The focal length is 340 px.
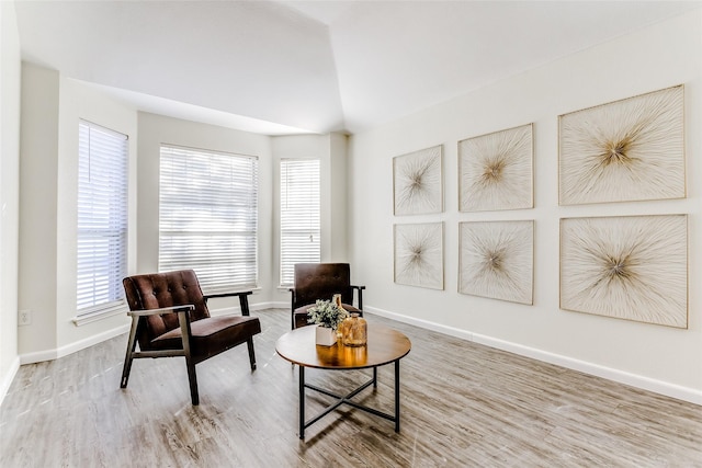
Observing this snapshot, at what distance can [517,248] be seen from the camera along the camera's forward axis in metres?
3.33

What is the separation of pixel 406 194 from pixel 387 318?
172 centimetres

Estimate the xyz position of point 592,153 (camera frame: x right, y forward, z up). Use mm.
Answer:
(1999, 2830, 662)

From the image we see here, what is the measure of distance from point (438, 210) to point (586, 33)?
6.78 feet

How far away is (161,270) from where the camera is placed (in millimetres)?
4500

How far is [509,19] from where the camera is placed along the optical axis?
282 cm

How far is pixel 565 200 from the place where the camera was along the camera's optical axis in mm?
2984

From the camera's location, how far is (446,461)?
5.87 feet

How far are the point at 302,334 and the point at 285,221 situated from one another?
3053 mm

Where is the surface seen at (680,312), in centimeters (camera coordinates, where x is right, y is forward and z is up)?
(232, 241, -56)

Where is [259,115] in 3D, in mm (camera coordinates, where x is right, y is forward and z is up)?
(-1193, 4461, 1543)

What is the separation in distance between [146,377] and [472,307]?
3.18 metres

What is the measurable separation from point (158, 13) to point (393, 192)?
123 inches

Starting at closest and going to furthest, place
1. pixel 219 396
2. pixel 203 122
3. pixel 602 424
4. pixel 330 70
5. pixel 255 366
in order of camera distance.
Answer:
pixel 602 424, pixel 219 396, pixel 255 366, pixel 330 70, pixel 203 122

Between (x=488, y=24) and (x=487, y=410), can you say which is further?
(x=488, y=24)

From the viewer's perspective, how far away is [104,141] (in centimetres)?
392

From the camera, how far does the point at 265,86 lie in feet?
13.1

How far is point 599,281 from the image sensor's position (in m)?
2.80

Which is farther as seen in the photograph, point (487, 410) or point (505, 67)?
point (505, 67)

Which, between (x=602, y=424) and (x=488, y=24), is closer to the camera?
(x=602, y=424)

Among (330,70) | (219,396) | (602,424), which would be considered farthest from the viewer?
(330,70)

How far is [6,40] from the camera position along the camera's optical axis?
246 cm

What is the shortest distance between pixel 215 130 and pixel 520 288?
441 cm
